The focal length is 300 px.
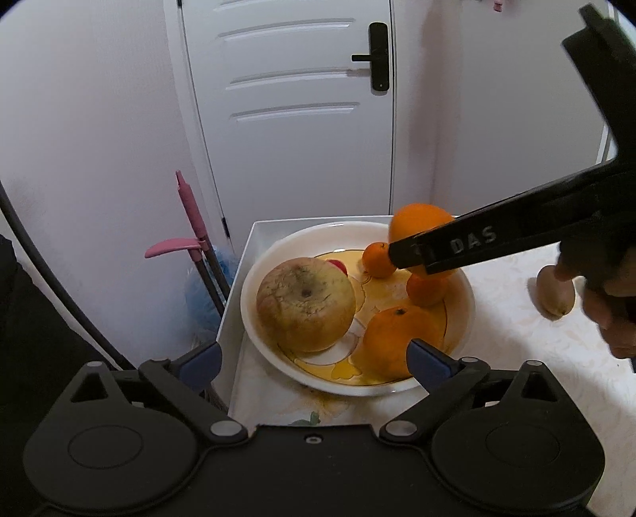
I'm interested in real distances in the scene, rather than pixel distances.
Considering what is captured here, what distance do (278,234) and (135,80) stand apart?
2.632ft

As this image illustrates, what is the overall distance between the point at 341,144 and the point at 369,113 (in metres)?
0.167

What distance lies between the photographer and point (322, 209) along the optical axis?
50.90 inches

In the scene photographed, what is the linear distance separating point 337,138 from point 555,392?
45.59 inches

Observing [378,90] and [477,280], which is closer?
[477,280]

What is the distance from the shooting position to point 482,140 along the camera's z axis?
0.709 m

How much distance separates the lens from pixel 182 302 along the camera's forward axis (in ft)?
3.368

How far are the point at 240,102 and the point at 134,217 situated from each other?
1.942ft

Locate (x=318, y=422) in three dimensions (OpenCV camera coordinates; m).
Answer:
(0.003, 0.104, 0.192)

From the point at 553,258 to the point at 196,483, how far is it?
437 millimetres

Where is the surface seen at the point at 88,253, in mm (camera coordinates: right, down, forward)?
(-526, -51, 542)

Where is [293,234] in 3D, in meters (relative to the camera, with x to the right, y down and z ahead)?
(-0.023, -0.043, 0.308)

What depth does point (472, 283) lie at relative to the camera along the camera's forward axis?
28.6 cm

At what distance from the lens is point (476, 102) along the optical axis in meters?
0.684

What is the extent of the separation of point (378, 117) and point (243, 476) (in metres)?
1.183

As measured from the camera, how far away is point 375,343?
0.193 m

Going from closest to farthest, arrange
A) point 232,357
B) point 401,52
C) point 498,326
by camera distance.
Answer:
point 232,357 < point 498,326 < point 401,52

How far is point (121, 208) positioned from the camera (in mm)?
671

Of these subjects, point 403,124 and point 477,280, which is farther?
point 403,124

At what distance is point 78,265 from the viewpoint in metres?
0.509

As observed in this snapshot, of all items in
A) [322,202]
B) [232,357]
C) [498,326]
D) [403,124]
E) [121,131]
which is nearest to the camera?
[232,357]

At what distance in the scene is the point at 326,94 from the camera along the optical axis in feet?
3.129

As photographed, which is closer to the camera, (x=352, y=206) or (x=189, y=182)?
(x=189, y=182)
